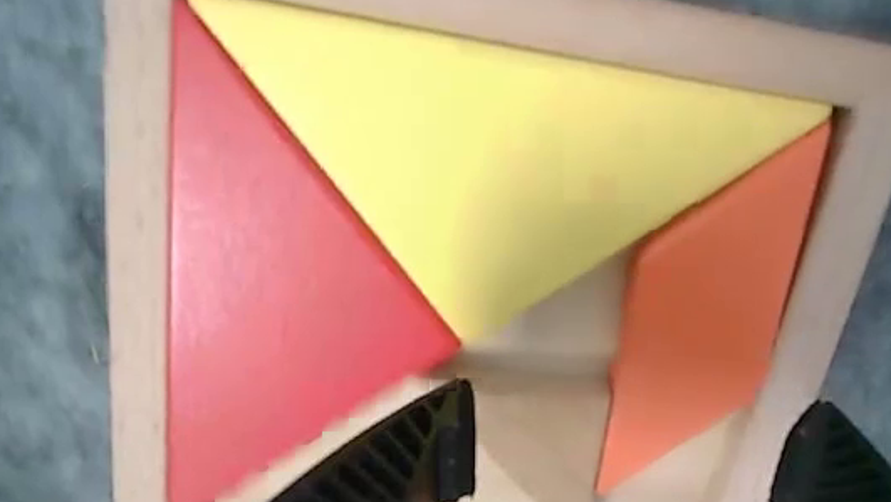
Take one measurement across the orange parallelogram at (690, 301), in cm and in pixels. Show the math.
True size ≈ 2.8 cm
Endpoints: (626, 283), (780, 326)
Apparent size = √((780 - 626)² + (326 - 283)²) = 160 px
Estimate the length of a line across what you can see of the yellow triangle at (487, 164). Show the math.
True size ≈ 4.9 cm
Endpoints: (456, 335), (509, 47)
Apparent size = √((509 - 456)² + (335 - 47)²) = 293 px
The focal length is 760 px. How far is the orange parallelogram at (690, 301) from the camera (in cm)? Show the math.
Distance = focal length · true size / apparent size = 760 · 2.8 / 160 = 13.3 cm
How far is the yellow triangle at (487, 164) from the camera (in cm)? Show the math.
Distance = focal length · true size / apparent size = 760 · 4.9 / 293 = 12.7 cm
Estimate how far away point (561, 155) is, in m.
0.122
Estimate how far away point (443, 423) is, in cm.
11.3
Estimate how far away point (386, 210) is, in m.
0.126
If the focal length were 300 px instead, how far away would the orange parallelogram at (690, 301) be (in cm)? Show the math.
Distance = focal length · true size / apparent size = 300 · 2.8 / 160 = 5.2 cm
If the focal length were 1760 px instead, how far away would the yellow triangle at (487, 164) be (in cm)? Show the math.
Distance = focal length · true size / apparent size = 1760 · 4.9 / 293 = 29.4 cm
